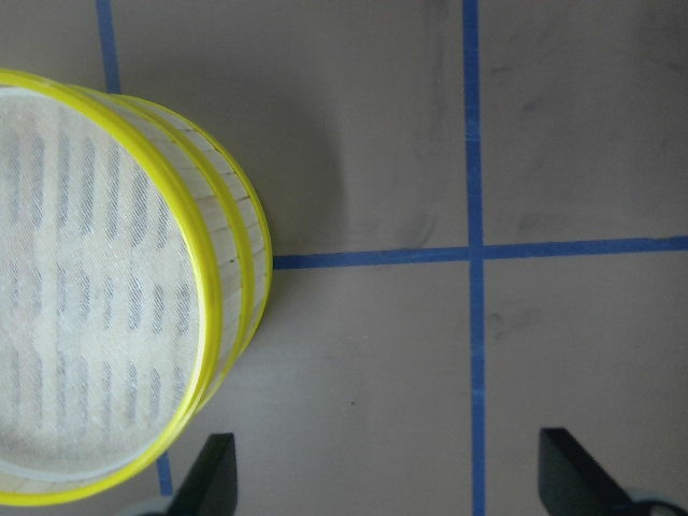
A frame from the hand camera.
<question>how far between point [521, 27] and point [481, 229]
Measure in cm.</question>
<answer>13cm.</answer>
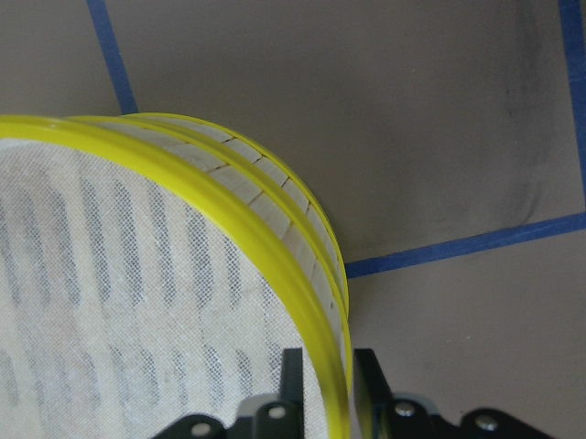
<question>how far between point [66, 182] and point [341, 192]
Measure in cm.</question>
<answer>14cm.</answer>
